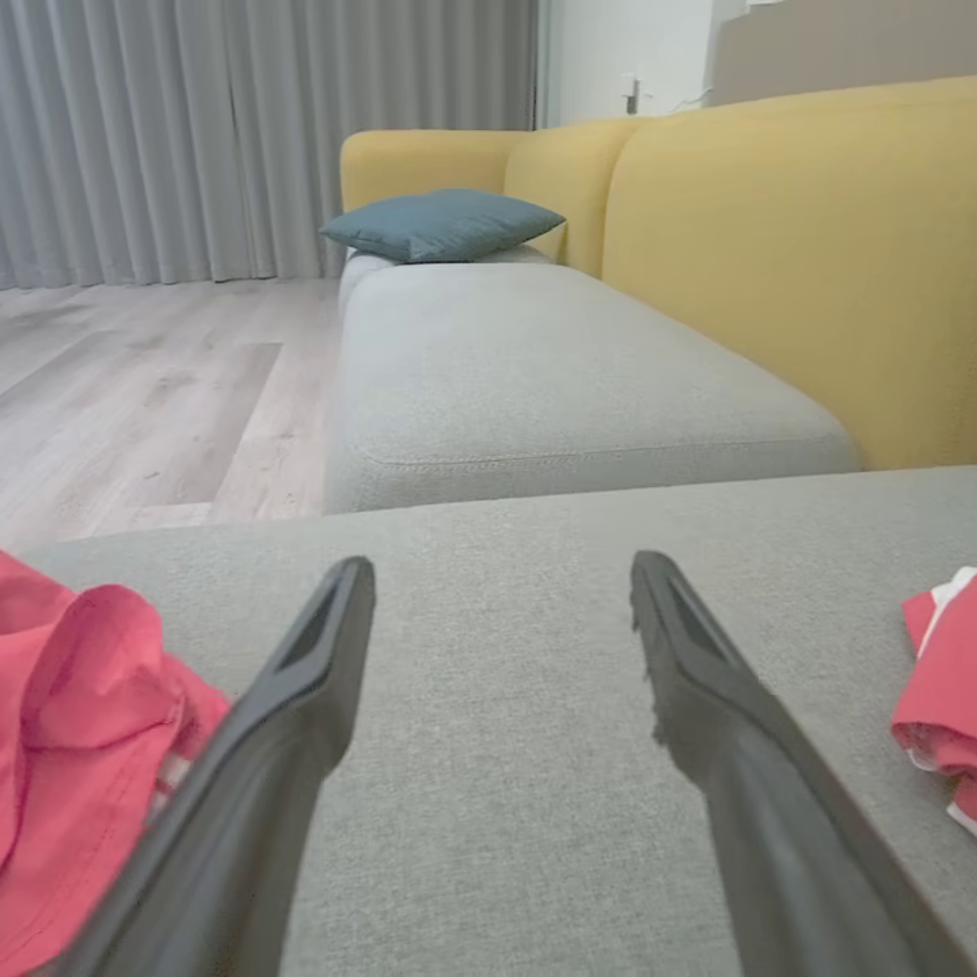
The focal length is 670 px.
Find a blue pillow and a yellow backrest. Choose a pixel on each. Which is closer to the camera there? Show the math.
Blue pillow: pixel (447, 225), depth ≈ 160.2 cm
Yellow backrest: pixel (960, 242), depth ≈ 61.1 cm
Compare the depths: 61.1 < 160.2
Closer: yellow backrest
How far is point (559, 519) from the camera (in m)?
0.432
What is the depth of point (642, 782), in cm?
24.4
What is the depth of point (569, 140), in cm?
182.6
